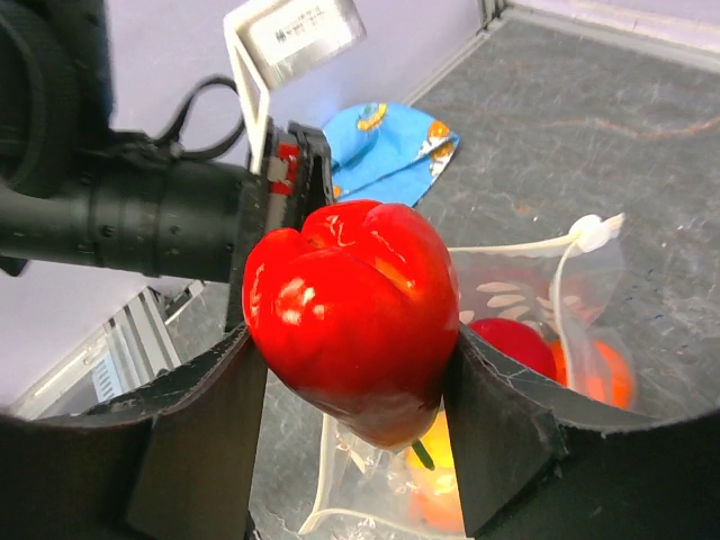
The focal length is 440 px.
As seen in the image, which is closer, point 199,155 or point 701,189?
point 199,155

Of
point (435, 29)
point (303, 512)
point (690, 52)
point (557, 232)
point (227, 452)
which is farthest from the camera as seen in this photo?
point (435, 29)

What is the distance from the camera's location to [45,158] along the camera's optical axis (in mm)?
152

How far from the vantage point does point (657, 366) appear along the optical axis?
14.68 inches

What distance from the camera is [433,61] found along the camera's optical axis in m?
0.73

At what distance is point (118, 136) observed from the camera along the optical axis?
17.8 centimetres

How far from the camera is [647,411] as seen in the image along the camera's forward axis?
36.0cm

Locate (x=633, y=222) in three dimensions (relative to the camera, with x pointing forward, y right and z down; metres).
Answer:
(0.442, 0.279, -0.050)

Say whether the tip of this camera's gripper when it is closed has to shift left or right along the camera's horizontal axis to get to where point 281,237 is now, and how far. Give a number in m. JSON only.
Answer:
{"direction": "left", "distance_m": 0.018}

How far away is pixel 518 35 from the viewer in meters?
0.65

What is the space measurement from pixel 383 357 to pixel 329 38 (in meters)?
0.12

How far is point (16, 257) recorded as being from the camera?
0.18m

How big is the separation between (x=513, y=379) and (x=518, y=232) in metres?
0.43

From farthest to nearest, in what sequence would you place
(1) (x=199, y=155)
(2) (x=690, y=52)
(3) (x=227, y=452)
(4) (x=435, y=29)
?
1. (4) (x=435, y=29)
2. (2) (x=690, y=52)
3. (1) (x=199, y=155)
4. (3) (x=227, y=452)

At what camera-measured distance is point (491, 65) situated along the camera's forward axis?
2.092 ft

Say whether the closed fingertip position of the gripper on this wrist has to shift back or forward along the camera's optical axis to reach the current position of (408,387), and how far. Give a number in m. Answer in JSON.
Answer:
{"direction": "back", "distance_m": 0.044}

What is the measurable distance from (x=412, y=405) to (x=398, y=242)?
0.04m

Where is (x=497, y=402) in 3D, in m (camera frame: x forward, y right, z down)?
(0.080, 0.025, 0.024)

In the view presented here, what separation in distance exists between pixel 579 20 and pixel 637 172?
285mm

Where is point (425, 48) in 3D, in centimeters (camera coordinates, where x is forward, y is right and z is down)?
(71.7, 10.8, -36.5)

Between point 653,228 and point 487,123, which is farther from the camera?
point 487,123

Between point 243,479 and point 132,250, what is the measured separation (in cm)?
12.0

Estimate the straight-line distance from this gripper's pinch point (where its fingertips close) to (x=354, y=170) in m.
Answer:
0.50

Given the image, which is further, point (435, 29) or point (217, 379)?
point (435, 29)

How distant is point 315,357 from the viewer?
95mm

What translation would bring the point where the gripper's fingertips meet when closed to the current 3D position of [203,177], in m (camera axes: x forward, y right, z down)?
(0.036, -0.065, -0.057)

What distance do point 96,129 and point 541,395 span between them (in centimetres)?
17.1
